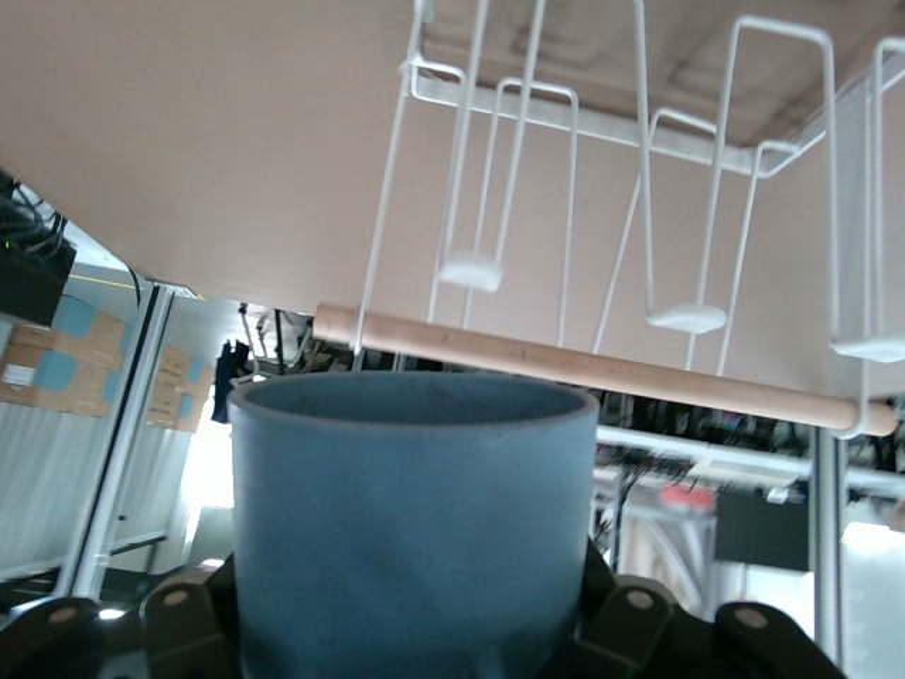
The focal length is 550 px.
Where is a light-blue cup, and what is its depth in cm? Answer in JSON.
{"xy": [413, 505], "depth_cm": 9.2}
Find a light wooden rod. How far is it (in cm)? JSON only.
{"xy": [400, 335], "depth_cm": 21.2}
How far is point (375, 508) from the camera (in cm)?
9.2
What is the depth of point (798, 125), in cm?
31.1
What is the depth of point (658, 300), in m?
0.61
